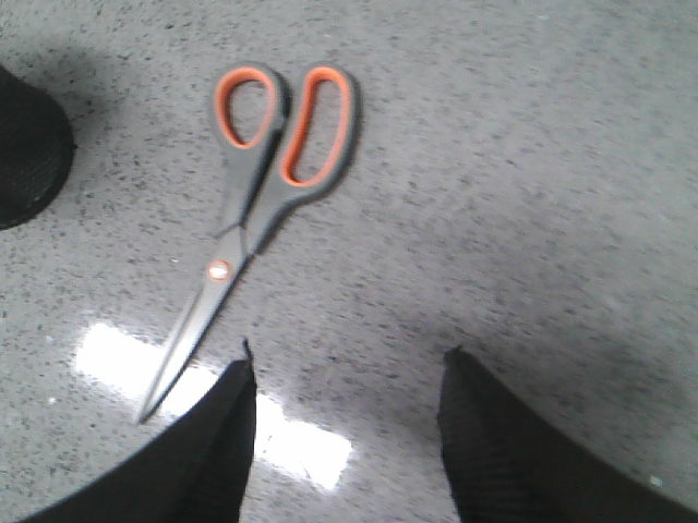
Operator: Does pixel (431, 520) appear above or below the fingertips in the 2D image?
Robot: below
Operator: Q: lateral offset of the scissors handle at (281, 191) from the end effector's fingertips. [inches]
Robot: 1.3 to the left
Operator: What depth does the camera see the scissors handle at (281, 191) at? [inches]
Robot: 10.3
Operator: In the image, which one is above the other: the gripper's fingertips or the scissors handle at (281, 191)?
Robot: the scissors handle at (281, 191)
